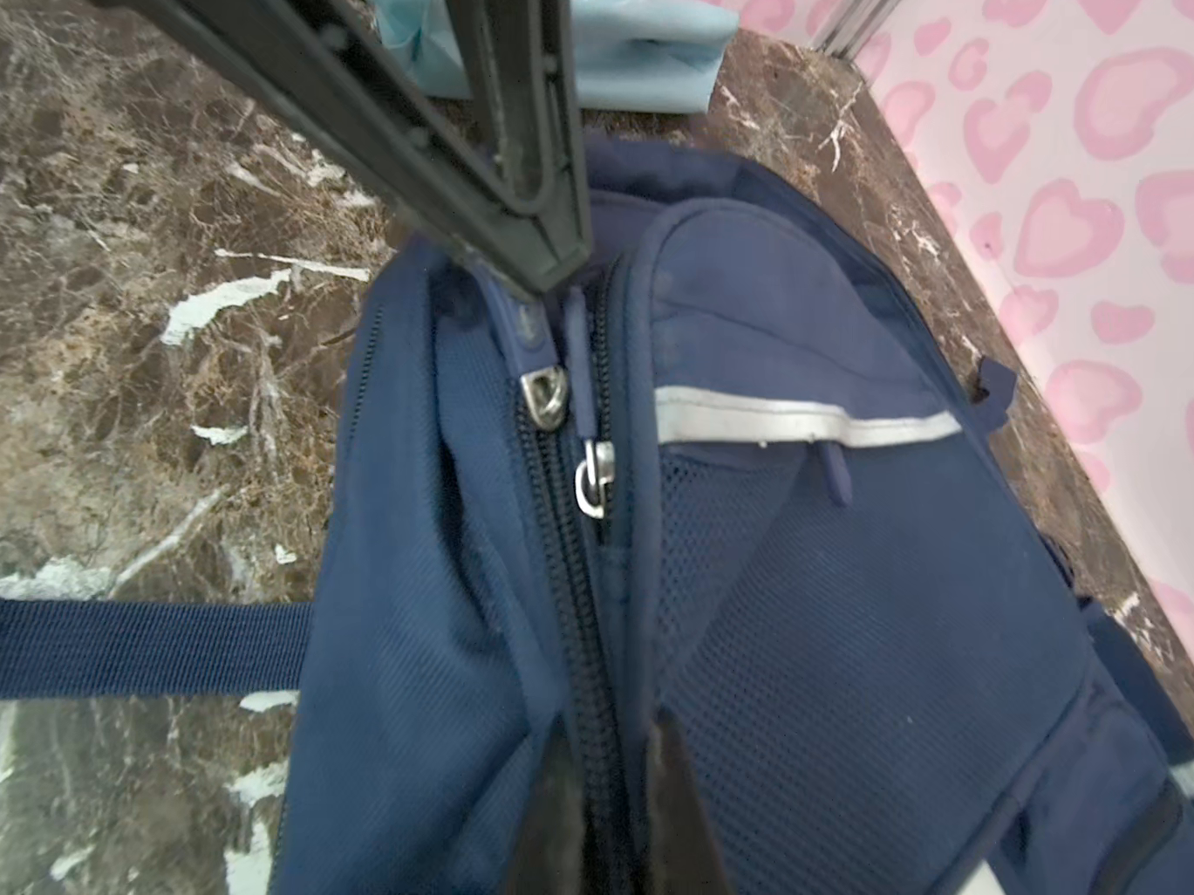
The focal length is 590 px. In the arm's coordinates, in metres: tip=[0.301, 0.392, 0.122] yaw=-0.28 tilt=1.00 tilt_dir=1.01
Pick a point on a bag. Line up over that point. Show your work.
Bag: at (569, 562)
Spot straight below the gripper: (599, 708)
Gap right in the picture ≈ -0.009 m
Gap up in the picture ≈ 0.019 m
Picture right, in the arm's axes = (cos(yaw), sin(yaw)) = (cos(-0.28), sin(-0.28)) = (0.961, -0.276)
Picture up, in the arm's axes = (-sin(yaw), cos(yaw)) = (0.276, 0.961)
Move = gap right * picture right + gap up * picture up = -0.009 * (0.961, -0.276) + 0.019 * (0.276, 0.961) = (-0.003, 0.021) m
New position = tip + move = (0.301, 0.392) + (-0.003, 0.021) = (0.298, 0.413) m
Length of the move = sqrt((-0.003)^2 + 0.021^2) = 0.021 m
Lined up before moving (within 0.02 m)? 0.021 >= 0.02, so no
